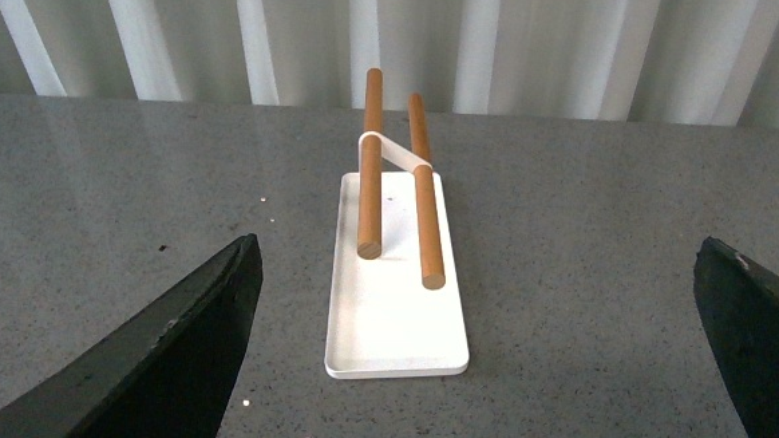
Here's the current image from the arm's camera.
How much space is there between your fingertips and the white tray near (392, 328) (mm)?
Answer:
339 millimeters
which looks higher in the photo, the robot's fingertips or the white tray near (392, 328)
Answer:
the robot's fingertips
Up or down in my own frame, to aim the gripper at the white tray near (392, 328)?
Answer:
down
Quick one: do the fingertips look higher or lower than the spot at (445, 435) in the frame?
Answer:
higher
